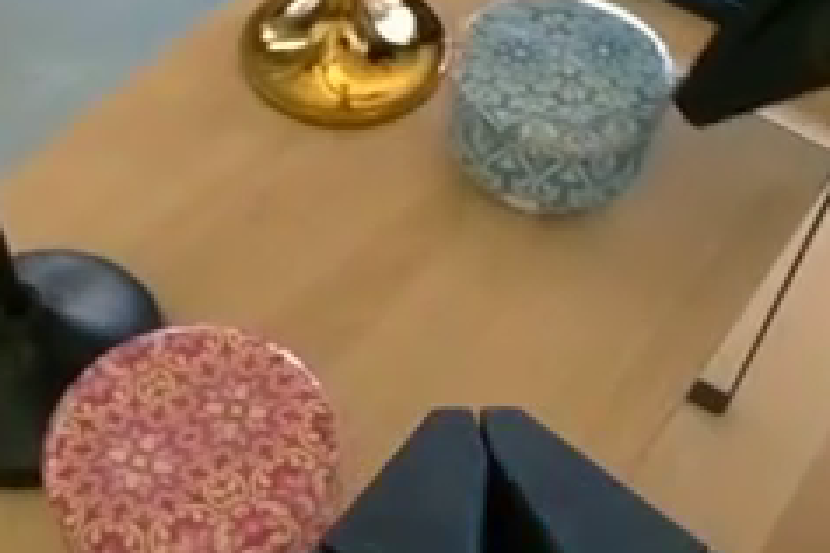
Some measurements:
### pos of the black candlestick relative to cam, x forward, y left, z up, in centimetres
(27.5, 7.7, -1.1)

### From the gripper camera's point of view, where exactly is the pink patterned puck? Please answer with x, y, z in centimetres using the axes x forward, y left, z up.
(23.7, 3.5, -3.5)

